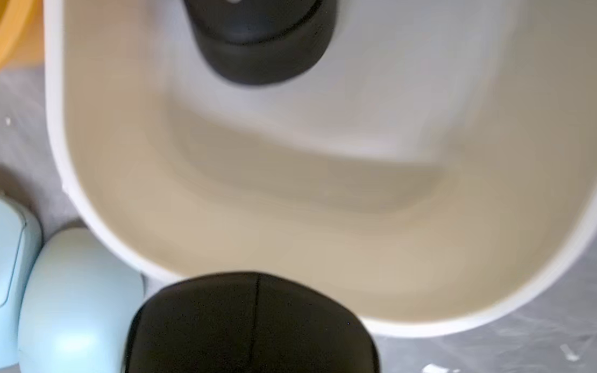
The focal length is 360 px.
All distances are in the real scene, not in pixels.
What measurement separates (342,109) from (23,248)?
0.16 m

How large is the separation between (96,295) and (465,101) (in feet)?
0.60

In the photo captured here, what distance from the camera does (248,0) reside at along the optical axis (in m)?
0.12

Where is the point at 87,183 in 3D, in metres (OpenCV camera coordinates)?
(-0.073, -0.001, 0.115)

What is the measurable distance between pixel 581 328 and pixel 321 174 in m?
0.15

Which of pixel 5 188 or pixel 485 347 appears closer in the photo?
pixel 5 188

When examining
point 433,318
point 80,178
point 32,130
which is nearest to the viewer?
point 80,178

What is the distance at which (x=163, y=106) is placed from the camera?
162mm

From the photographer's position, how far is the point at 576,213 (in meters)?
0.14

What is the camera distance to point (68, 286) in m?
0.15

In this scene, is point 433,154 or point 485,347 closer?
point 433,154

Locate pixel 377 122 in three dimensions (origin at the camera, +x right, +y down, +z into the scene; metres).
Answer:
(0.033, -0.026, 0.171)

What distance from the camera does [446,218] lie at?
0.18 metres

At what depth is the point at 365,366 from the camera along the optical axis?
7.1 cm

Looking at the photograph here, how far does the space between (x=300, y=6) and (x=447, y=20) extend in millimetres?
67

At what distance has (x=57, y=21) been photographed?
9.6 centimetres

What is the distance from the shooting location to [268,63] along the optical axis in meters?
0.14

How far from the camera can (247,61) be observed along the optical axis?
134 millimetres

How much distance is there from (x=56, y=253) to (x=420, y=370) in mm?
201

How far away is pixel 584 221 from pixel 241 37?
0.419 ft

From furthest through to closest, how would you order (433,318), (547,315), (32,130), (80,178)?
(547,315), (32,130), (433,318), (80,178)

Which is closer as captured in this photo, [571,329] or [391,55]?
[391,55]

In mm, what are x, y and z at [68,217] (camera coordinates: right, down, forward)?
(-123, 15, 175)
